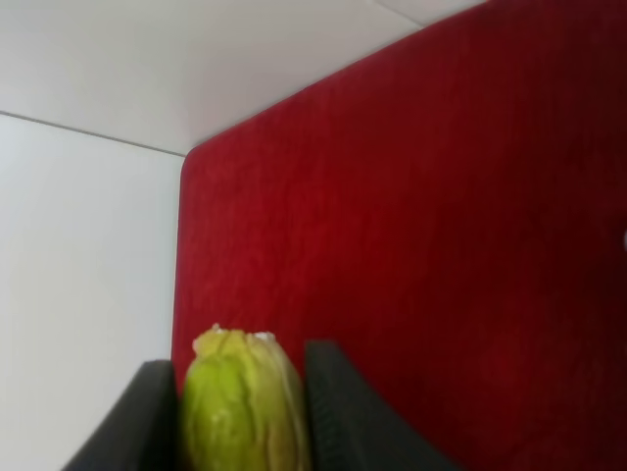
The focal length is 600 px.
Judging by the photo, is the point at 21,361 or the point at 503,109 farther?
the point at 21,361

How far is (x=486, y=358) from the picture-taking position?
317 mm

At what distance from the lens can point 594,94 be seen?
0.287 meters

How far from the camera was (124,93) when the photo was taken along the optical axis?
49.2 centimetres

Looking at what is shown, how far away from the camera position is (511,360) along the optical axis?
306 mm

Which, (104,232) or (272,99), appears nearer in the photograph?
(272,99)

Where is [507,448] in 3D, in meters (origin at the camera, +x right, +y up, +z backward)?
(0.095, -0.101, -0.303)

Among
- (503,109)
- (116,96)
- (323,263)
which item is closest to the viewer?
(503,109)

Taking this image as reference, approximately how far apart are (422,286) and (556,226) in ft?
0.284

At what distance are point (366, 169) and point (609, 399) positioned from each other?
199 mm

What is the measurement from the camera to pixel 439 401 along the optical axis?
0.337 m

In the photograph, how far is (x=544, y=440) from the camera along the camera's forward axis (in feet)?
0.948

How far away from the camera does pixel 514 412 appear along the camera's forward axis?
302mm

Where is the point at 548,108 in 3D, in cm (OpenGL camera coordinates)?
(11.5, 6.9, -30.4)

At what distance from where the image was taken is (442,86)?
0.355 m

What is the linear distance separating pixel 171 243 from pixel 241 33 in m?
0.260

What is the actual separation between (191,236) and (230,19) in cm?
23.2

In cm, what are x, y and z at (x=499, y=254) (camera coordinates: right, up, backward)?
(9.5, -0.4, -31.7)

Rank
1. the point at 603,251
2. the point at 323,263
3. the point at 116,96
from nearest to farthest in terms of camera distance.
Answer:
the point at 603,251 → the point at 323,263 → the point at 116,96

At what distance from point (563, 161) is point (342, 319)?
0.173 meters

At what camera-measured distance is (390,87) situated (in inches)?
15.22

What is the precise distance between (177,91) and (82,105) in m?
0.095

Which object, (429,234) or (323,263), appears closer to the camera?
(429,234)
